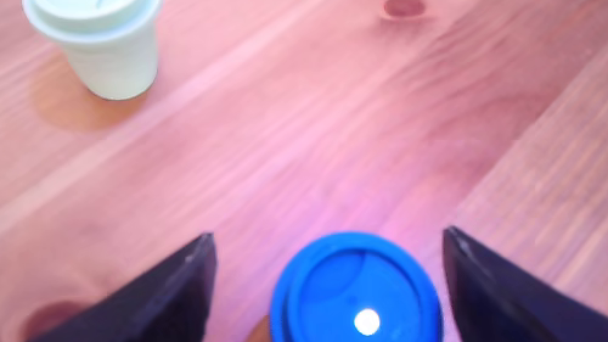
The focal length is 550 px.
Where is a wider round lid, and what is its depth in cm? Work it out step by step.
Location: (356, 314)
Edge pixels: (270, 321), (440, 321)
Size in the image = 440 - 270 = 170 px
True size ≈ 3.6 cm
Distance from the camera = focal length × true size / size in the image = 550 × 3.6 / 170 = 11.6 cm
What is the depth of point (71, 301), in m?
0.148
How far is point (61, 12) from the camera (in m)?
0.143
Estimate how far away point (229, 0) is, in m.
0.208
